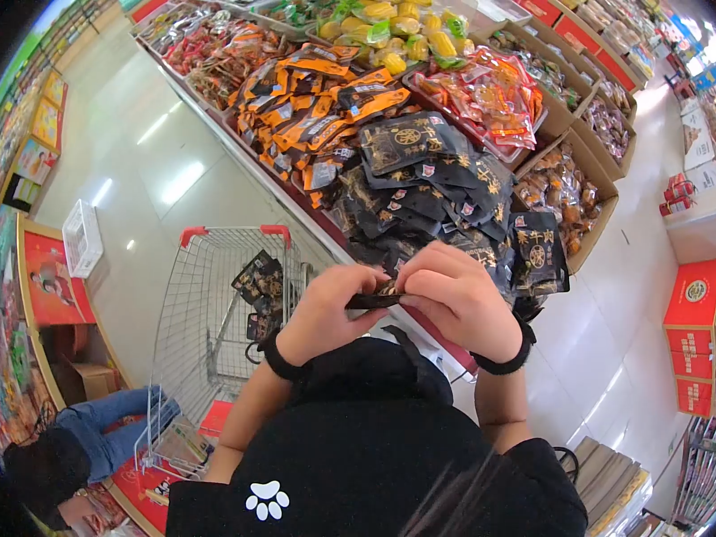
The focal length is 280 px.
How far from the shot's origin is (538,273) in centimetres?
47.3

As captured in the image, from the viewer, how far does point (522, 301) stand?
493 millimetres

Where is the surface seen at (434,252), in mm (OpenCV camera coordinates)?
(60, -13, 211)

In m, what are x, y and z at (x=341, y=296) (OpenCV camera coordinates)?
(-0.016, 0.025, 0.255)

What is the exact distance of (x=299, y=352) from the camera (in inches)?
10.25

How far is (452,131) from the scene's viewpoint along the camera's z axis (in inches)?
18.39

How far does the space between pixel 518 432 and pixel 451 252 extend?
11.10 inches

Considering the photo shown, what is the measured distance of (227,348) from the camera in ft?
2.933

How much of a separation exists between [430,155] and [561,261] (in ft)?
1.173

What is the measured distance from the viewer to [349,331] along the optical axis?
0.269 meters

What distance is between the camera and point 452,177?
1.496ft

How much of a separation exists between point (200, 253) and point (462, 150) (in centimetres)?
81.0

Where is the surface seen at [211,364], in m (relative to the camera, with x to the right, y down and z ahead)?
(-0.561, 0.358, 0.892)

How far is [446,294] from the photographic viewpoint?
188 millimetres

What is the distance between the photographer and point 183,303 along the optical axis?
724 mm
